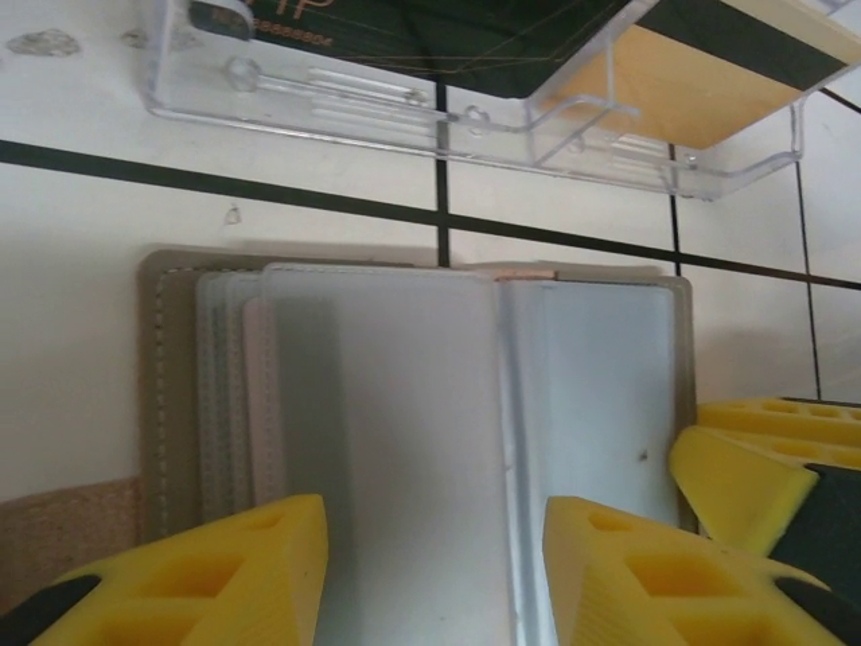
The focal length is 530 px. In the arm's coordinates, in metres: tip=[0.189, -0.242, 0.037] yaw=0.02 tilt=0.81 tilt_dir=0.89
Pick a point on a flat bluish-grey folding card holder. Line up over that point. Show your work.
Flat bluish-grey folding card holder: at (592, 390)
Spot straight below the gripper: (383, 501)
Error right in the picture ≈ 0.065 m
Error up in the picture ≈ 0.023 m
Picture right, in the arm's axes = (cos(yaw), sin(yaw)) = (cos(0.02), sin(0.02)) = (1.000, 0.020)
Picture up, in the arm's axes = (-sin(yaw), cos(yaw)) = (-0.020, 1.000)
Move = error right · picture right + error up · picture up = 0.065 · (1.000, 0.020) + 0.023 · (-0.020, 1.000) = (0.065, 0.024) m
Goal = tip + move = (0.189, -0.242) + (0.065, 0.024) = (0.254, -0.218) m
Length of the move = √(0.065² + 0.024²) = 0.069 m
Already lined up (within 0.02 m)? 0.069 ≥ 0.02, so no
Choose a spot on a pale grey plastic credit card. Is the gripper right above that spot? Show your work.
Pale grey plastic credit card: at (384, 404)
Spot straight below the gripper: (383, 501)
Error right in the picture ≈ 0.000 m
Error up in the picture ≈ 0.020 m
Picture right, in the arm's axes = (cos(yaw), sin(yaw)) = (cos(0.02), sin(0.02)) = (1.000, 0.020)
Picture up, in the arm's axes = (-sin(yaw), cos(yaw)) = (-0.020, 1.000)
Move = error right · picture right + error up · picture up = 0.000 · (1.000, 0.020) + 0.020 · (-0.020, 1.000) = (0.000, 0.020) m
Goal = tip + move = (0.189, -0.242) + (0.000, 0.020) = (0.189, -0.222) m
Length of the move = √(0.000² + 0.020²) = 0.02000 m
Lined up (within 0.02 m)? 0.02000 ≥ 0.02, so no
